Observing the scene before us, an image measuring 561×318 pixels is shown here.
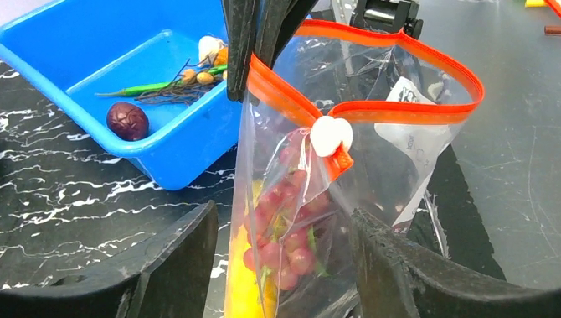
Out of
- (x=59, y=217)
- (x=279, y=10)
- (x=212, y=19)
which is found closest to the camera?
(x=279, y=10)

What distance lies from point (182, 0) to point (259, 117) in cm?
57.5

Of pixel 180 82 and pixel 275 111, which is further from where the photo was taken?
pixel 180 82

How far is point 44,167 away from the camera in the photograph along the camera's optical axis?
52.8 centimetres

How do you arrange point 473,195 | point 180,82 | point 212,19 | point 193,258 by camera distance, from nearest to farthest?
1. point 193,258
2. point 473,195
3. point 180,82
4. point 212,19

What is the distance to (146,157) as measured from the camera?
38.6cm

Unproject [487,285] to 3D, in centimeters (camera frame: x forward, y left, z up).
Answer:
(7.1, -4.2, -2.5)

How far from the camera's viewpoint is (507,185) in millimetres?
436

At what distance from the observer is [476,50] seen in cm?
60.7

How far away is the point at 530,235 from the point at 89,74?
70.8 centimetres

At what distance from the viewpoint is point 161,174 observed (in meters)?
0.43

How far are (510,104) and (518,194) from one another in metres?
0.16

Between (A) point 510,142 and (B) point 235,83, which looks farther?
(A) point 510,142

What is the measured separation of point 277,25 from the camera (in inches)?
5.85

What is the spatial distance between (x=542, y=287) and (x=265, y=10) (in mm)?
393

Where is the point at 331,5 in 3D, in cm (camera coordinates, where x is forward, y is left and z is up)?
(74.2, -10.3, 31.1)

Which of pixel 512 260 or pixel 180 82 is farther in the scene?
pixel 180 82

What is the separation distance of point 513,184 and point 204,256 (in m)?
0.44

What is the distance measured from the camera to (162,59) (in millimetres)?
666

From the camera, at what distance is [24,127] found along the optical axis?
23.10 inches

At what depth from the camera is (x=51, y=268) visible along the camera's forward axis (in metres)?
0.42

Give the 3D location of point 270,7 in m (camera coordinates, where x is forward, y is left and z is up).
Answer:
(0.145, 0.004, 0.060)

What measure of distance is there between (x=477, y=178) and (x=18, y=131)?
68.6cm
